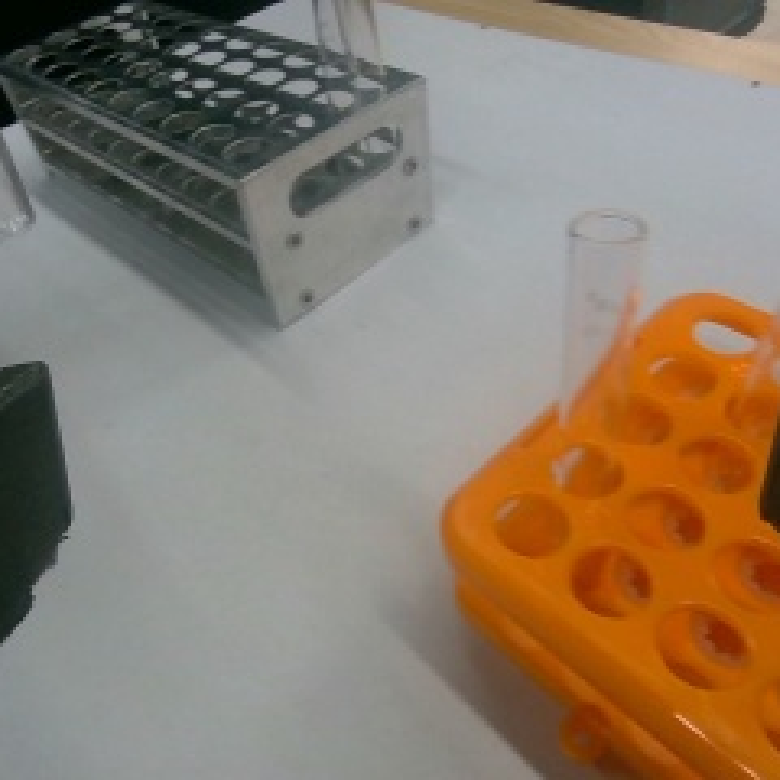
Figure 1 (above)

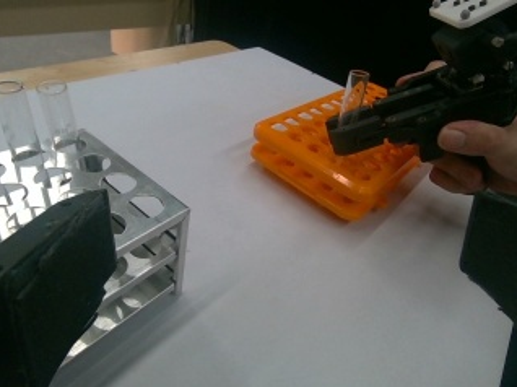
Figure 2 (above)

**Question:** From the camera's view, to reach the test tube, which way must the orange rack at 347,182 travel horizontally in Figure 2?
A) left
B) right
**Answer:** A

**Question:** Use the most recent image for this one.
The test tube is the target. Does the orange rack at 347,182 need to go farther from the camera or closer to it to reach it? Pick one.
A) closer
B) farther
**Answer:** A

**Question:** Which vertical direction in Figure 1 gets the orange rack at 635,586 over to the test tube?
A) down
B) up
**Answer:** B

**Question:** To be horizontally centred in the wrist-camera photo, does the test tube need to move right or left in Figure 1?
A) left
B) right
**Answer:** A

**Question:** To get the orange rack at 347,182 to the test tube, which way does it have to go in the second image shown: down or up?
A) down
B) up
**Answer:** B

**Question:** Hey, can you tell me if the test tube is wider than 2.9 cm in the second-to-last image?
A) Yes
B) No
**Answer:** B

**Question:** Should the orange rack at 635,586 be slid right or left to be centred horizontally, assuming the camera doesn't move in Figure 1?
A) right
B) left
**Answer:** B

